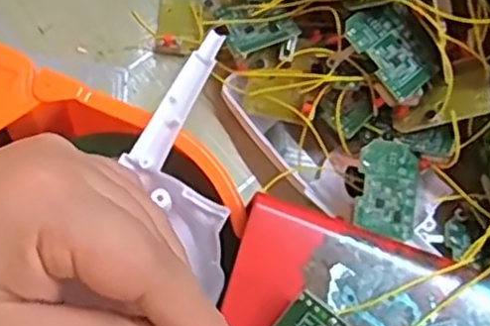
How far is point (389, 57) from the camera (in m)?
0.30
